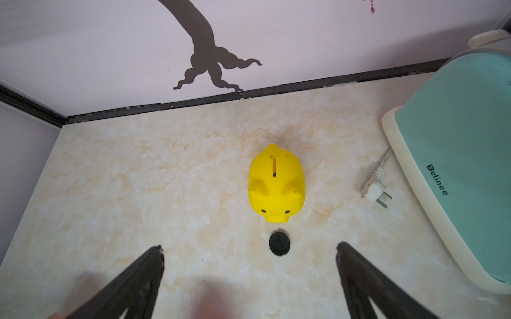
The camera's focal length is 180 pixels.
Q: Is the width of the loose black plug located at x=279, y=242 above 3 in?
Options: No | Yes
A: No
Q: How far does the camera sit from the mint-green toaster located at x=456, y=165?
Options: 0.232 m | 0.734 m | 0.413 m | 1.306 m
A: 0.232 m
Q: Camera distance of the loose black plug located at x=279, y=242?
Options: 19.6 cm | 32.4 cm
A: 32.4 cm
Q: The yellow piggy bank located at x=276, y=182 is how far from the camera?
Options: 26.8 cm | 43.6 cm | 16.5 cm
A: 26.8 cm
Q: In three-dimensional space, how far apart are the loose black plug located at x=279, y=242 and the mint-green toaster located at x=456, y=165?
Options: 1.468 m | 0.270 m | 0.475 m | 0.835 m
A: 0.270 m
